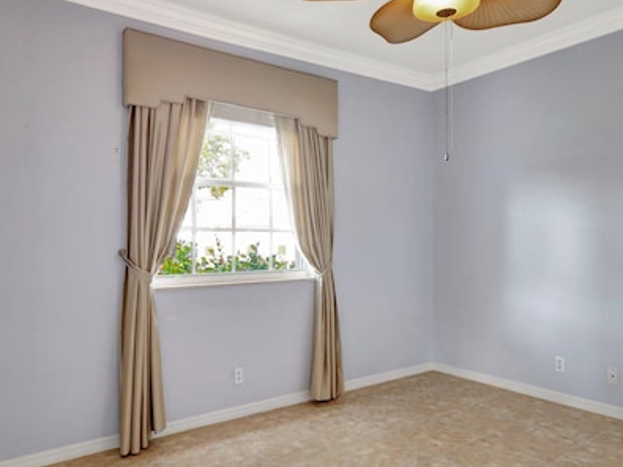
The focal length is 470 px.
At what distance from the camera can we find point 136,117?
306 cm

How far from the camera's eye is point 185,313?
328cm

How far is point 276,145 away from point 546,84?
2244 millimetres

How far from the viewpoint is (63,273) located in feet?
9.40

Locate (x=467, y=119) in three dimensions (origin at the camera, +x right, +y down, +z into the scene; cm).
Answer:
(146, -106, 441)

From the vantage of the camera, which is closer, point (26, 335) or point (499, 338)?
point (26, 335)

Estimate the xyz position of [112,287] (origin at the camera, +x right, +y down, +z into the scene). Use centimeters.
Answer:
(-127, 35, 302)

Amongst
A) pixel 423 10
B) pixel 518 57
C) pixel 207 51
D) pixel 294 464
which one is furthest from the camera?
pixel 518 57

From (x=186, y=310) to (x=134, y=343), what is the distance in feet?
1.44

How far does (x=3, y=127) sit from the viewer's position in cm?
272

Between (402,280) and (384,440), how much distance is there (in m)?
1.76

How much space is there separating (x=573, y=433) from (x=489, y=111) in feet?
8.86

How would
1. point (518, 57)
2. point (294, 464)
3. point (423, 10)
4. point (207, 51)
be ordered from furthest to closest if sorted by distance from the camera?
point (518, 57) → point (207, 51) → point (294, 464) → point (423, 10)

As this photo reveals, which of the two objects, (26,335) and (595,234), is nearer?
(26,335)

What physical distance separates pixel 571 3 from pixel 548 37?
1.69 ft

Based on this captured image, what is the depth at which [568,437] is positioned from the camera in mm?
3006

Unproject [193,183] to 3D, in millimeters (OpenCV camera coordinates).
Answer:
(-809, -335, 3255)

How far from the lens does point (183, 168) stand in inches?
127

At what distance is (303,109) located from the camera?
149 inches

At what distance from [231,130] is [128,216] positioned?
3.39 feet

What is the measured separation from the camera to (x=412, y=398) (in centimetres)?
385

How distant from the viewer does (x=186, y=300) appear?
10.8 ft
